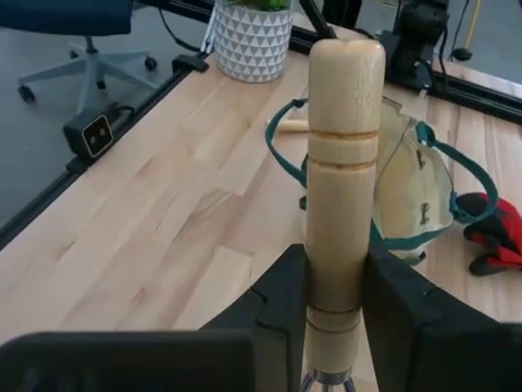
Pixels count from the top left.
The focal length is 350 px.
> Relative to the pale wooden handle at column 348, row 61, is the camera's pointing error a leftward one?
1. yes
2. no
1.
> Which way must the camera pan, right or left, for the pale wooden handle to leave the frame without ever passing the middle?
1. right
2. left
2.
